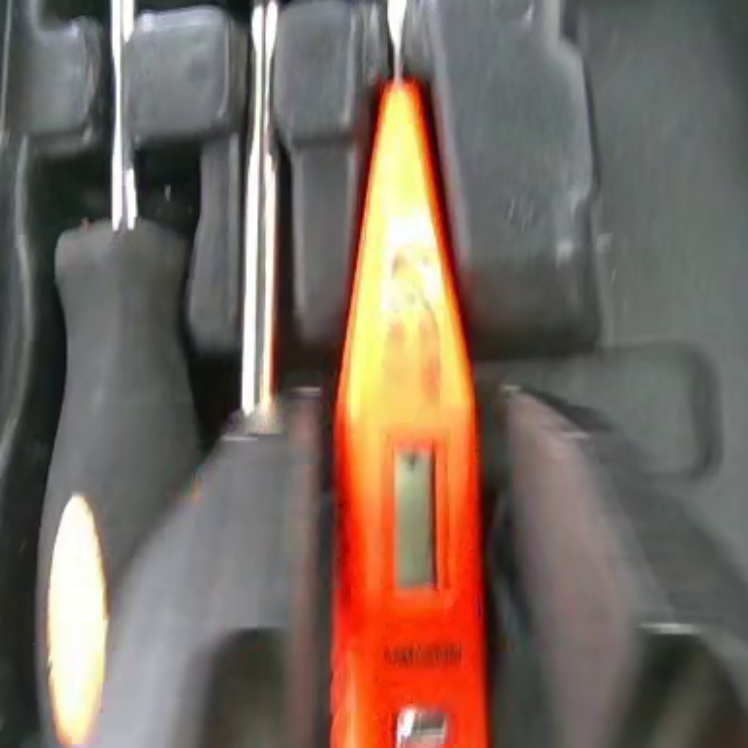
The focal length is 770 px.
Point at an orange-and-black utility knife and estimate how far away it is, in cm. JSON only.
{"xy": [409, 739], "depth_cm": 8.4}
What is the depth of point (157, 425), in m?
0.105
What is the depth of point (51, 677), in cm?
9.8
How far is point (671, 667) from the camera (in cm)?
6.1
